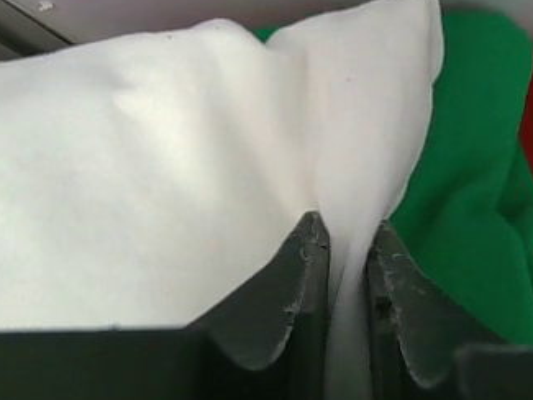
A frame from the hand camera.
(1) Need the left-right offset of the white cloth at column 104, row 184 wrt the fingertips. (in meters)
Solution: Left: 0.076 m.
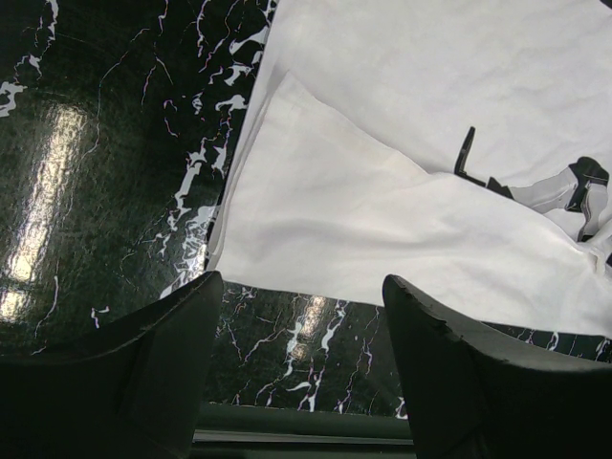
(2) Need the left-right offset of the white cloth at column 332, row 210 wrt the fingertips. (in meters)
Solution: Right: 0.020 m.
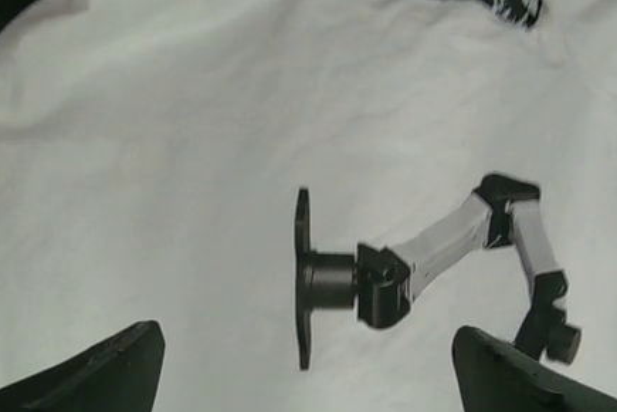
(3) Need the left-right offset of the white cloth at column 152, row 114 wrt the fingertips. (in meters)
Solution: Left: 0.102 m.
